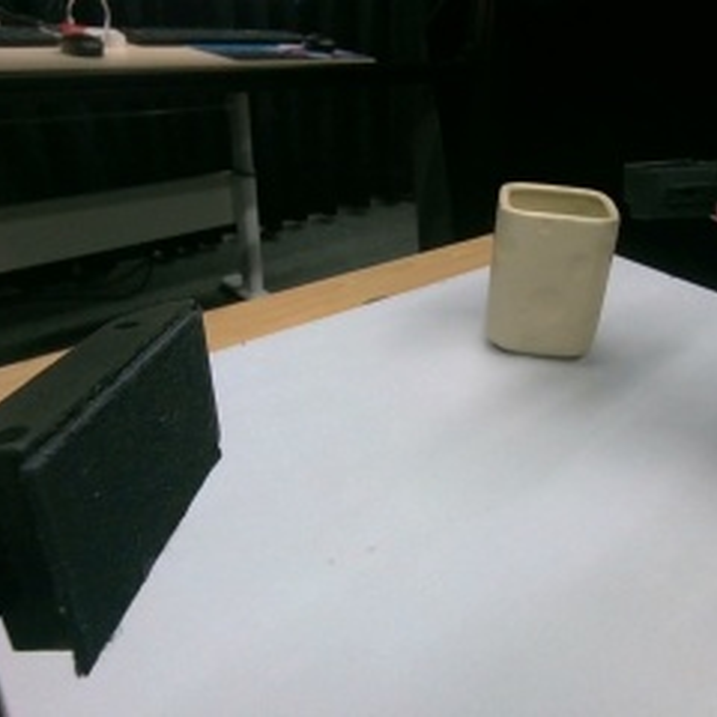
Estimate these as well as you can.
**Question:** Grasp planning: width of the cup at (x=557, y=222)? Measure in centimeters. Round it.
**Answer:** 8

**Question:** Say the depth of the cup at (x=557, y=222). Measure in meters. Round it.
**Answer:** 0.42

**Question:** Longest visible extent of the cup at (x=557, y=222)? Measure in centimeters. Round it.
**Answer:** 13

